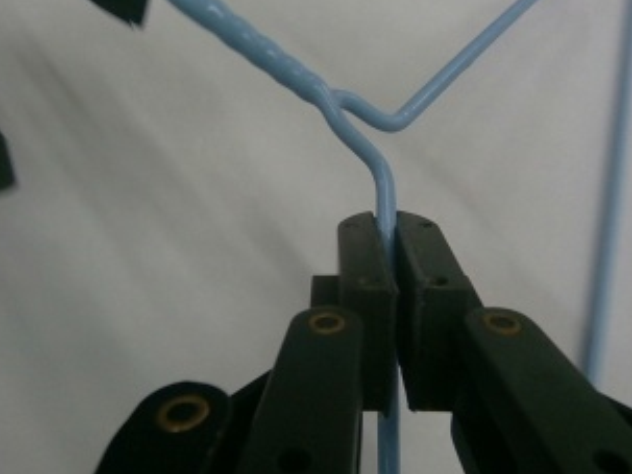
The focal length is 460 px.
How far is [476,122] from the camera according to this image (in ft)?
0.57

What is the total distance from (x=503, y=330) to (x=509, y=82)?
14.4 centimetres

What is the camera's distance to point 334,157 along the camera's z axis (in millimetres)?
172

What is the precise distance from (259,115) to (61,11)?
0.347 feet

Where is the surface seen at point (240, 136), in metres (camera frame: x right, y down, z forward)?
(-0.029, -0.039, 0.177)

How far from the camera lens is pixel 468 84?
180 millimetres

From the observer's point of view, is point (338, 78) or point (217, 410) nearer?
point (217, 410)

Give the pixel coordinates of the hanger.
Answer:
(374,153)

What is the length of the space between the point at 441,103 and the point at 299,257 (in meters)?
0.08

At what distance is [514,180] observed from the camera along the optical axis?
6.49 inches

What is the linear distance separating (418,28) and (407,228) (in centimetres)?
13.0

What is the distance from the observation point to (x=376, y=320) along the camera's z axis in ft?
0.25

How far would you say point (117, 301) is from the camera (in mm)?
158

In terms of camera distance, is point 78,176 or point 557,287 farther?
point 78,176

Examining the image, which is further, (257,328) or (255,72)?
(255,72)

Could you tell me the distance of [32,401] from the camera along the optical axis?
148 mm

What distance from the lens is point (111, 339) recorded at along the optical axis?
0.503 feet

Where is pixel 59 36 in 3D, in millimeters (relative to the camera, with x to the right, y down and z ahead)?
(-110, -86, 198)
